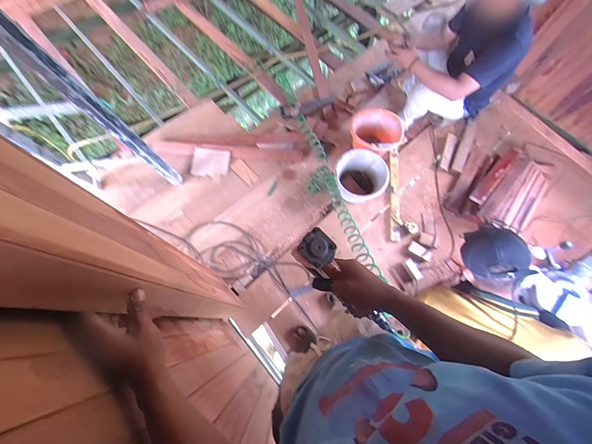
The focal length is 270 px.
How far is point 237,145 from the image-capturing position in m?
1.599

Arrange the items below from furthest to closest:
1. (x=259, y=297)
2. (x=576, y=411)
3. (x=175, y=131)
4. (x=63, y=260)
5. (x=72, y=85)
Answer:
(x=175, y=131) → (x=259, y=297) → (x=72, y=85) → (x=63, y=260) → (x=576, y=411)

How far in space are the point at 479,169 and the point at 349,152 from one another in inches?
30.63

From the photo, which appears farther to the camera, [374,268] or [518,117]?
[518,117]

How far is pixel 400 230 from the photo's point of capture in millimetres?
1460

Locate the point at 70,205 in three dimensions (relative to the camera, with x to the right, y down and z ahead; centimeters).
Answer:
(-29.8, -2.2, 35.7)

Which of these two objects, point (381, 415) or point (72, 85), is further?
point (72, 85)

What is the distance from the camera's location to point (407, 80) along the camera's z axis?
1587mm

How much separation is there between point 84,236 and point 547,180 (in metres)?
1.954

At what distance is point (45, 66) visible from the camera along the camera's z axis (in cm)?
74.9

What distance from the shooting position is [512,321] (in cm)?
77.9

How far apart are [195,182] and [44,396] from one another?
1.391m

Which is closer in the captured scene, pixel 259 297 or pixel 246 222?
pixel 259 297

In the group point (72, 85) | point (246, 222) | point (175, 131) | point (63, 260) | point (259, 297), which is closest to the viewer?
point (63, 260)

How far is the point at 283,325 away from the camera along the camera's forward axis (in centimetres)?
132.7

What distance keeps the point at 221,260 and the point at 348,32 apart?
192.0 centimetres

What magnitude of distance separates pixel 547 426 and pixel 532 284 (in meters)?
1.451

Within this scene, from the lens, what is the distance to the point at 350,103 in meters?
1.628

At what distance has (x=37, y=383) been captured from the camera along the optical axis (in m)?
0.273

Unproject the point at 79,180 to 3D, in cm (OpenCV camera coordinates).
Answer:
(-111.4, -21.6, 138.9)

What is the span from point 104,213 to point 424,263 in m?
1.401

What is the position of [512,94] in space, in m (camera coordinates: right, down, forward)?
(1.149, -0.677, 1.435)

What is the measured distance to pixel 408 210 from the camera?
60.65 inches
